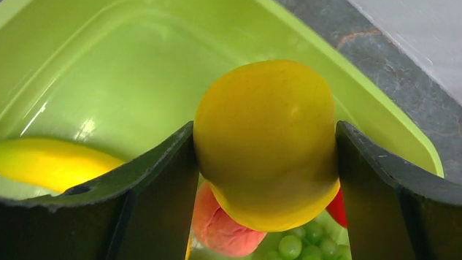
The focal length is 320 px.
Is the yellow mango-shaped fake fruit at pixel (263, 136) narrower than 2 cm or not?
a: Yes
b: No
b
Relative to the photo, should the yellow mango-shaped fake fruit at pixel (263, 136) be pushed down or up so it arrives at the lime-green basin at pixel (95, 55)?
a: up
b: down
a
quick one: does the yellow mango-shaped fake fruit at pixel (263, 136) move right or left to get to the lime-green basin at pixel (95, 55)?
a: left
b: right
a
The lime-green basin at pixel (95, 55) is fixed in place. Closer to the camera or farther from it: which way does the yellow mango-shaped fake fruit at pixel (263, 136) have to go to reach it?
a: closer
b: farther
b
